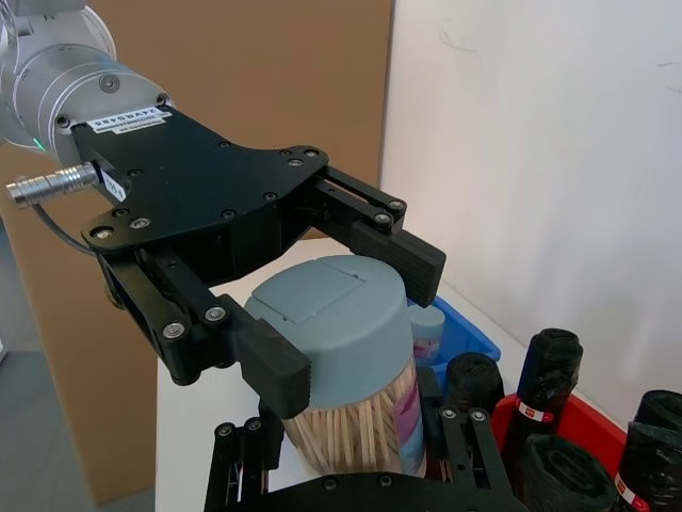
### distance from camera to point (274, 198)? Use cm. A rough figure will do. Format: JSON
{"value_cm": 14}

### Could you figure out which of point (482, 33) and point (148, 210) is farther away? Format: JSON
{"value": "point (482, 33)"}

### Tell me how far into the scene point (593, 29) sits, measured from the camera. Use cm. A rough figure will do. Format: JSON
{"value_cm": 45}

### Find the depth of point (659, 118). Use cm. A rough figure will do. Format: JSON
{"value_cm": 40}

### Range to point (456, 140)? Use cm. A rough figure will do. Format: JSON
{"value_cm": 69}

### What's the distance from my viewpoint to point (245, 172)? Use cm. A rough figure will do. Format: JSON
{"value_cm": 15}

